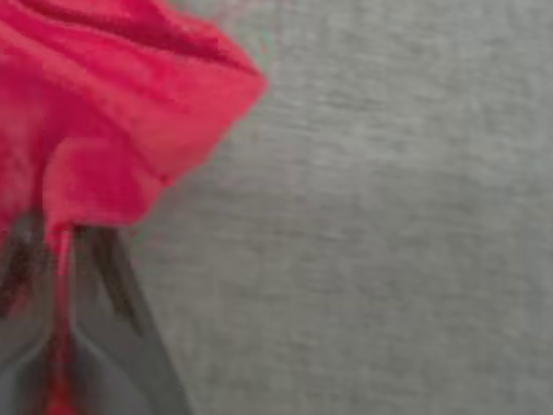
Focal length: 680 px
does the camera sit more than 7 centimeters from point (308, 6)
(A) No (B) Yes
(B) Yes
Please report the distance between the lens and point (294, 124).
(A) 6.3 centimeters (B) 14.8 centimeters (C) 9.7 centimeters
(B) 14.8 centimeters
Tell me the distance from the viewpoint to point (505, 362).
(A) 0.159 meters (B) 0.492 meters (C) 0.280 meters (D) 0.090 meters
(A) 0.159 meters
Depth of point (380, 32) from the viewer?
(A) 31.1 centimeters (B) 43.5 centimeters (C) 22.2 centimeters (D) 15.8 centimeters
(D) 15.8 centimeters
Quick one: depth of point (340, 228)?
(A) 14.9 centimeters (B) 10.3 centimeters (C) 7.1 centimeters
(A) 14.9 centimeters
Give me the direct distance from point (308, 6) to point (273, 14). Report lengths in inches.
0.3 inches
